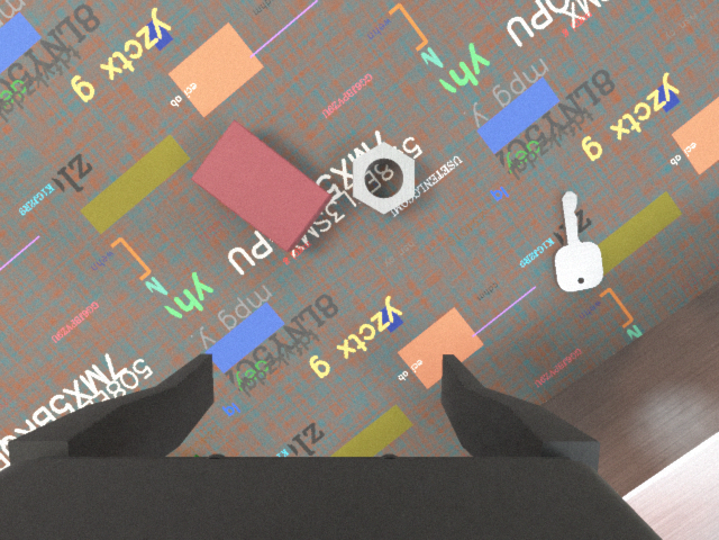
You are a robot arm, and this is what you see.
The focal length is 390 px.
From the viewpoint of this shot, is the block @ (x=262, y=187) under 400 millimeters away? Return a boolean.
Answer:
True
Say the depth of the spot at pixel (x=74, y=484). (Unit: millimeters) No need to be exact.
Answer:
~66 millimeters.
130 millimeters: is the key @ (x=575, y=253) farther than that from the camera? Return a boolean.
Answer:
True
What's the depth of the nut @ (x=390, y=160) in this frame? (Unit: millimeters) No need to be exact.
Answer:
~205 millimeters.
What depth does the camera see the spot at pixel (x=511, y=159) at? (Unit: millimeters) No need to be exact.
Answer:
~221 millimeters.
What's the distance from my viewpoint to the spot at pixel (x=457, y=43)? (Unit: millimeters) No need to be exact.
Answer:
~214 millimeters.
